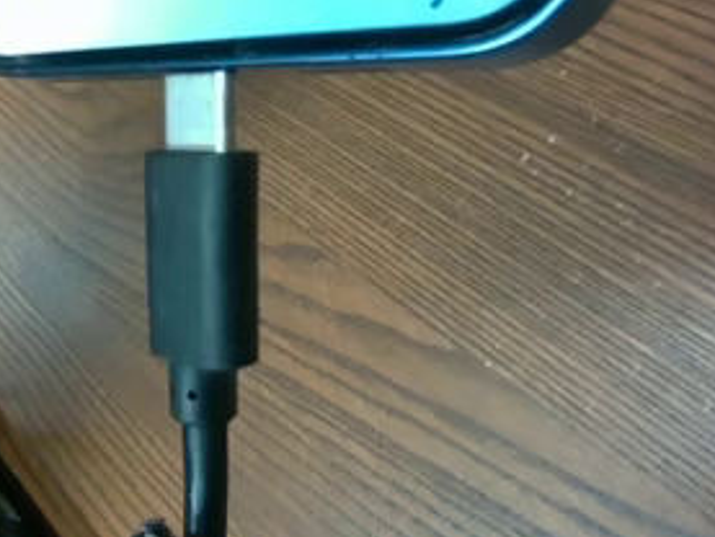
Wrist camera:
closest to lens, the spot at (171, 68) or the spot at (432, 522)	spot at (171, 68)
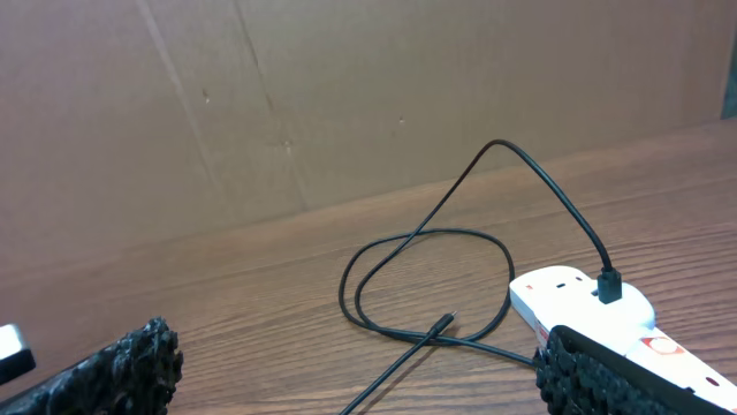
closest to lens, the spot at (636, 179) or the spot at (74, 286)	spot at (636, 179)
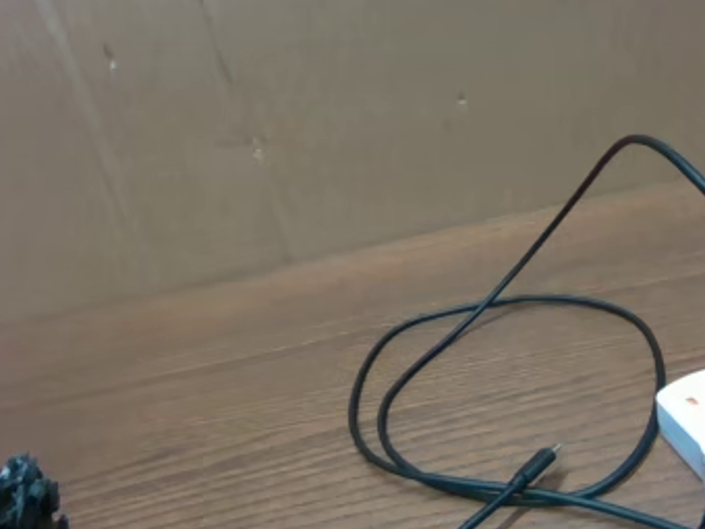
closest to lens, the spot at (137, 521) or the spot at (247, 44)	spot at (137, 521)
